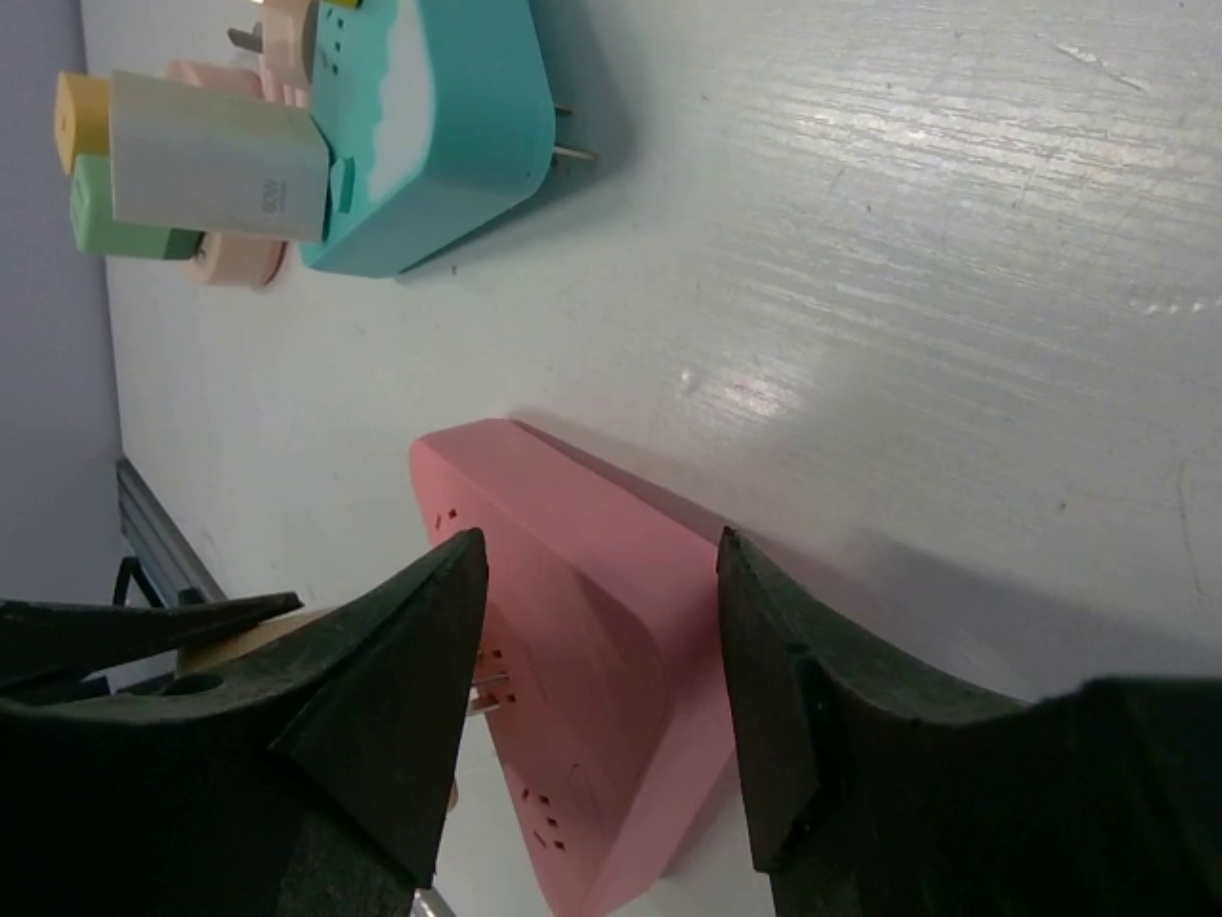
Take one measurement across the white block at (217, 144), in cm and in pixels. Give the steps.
Physical size ≈ 4.4 cm
Edges: (209, 230), (224, 88)
Size in pixels = √((224 − 209)² + (230 − 88)²) = 143 px
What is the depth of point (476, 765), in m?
0.30
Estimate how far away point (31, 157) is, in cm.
55.5
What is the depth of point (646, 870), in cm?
20.5
